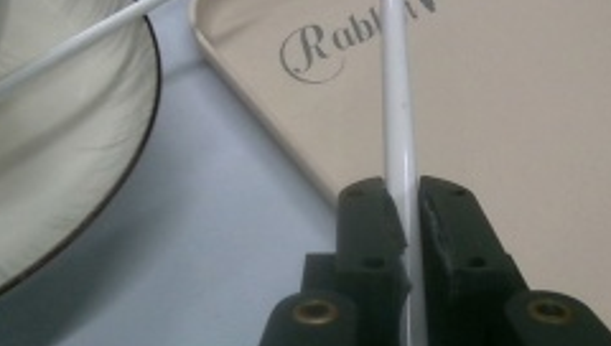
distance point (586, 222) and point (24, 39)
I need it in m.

0.238 m

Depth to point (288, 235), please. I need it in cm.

20.2 cm

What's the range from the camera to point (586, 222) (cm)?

22.6 cm

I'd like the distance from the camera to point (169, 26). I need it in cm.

24.7 cm

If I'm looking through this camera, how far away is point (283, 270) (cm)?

19.3 cm

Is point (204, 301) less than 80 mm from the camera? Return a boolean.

False

